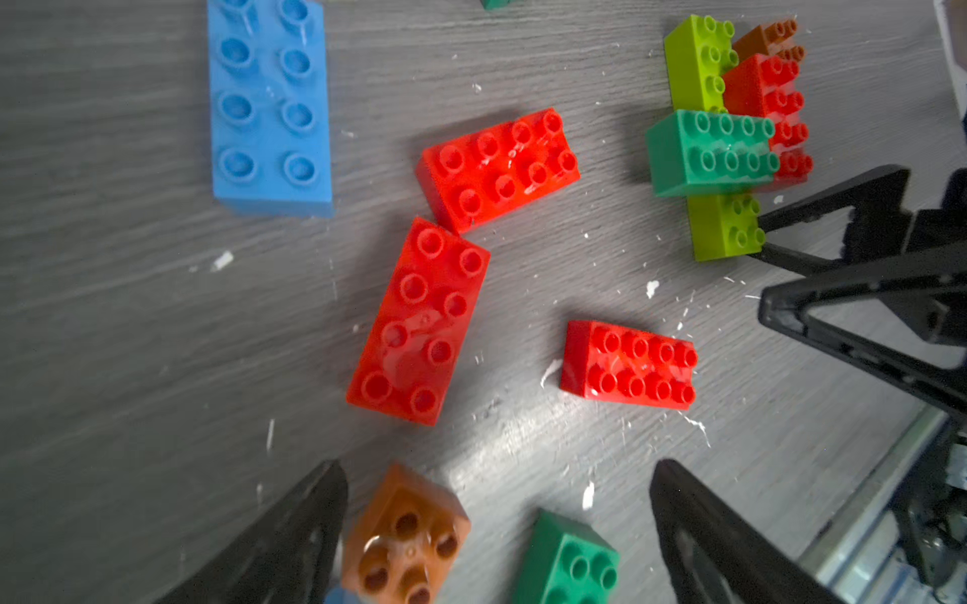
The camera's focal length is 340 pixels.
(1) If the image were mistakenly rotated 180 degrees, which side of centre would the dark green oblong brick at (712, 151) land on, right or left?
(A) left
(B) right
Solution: (A)
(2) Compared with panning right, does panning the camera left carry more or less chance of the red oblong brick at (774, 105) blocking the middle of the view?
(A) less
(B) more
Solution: (A)
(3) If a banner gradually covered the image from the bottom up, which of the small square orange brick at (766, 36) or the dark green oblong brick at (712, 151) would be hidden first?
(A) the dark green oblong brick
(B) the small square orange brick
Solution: (A)
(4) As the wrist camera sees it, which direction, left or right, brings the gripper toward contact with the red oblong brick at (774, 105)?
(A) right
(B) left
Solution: (A)
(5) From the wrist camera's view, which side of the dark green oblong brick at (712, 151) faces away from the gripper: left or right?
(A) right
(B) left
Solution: (A)
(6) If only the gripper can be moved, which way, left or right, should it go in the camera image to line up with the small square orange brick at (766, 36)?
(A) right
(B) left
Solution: (A)
